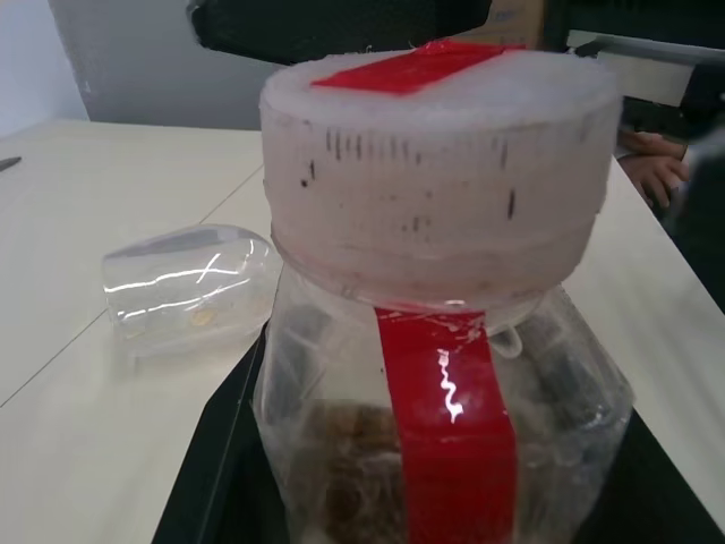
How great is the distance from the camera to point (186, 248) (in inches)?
9.34

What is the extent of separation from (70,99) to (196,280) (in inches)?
28.01

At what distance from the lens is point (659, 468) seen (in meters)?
0.063

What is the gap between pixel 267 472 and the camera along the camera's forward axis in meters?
0.064

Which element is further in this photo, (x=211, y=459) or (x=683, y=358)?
(x=683, y=358)

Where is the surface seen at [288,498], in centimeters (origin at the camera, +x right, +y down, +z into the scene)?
(-1.1, 3.2, 6.3)

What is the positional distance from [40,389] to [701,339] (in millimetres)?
387

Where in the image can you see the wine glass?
(181, 285)

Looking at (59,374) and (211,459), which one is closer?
(211,459)

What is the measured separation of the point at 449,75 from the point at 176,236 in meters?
0.211

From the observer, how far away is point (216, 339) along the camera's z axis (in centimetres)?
25.0

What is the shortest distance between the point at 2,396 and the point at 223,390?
0.245 meters

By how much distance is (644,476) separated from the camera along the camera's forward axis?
6.3 cm

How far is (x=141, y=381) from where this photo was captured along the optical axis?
0.802 ft

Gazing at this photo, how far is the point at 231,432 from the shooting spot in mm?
62

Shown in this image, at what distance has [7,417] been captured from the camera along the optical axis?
22.5cm

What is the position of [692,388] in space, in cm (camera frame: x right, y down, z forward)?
(18.1, 6.4, 24.3)

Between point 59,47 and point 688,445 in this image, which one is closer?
point 688,445
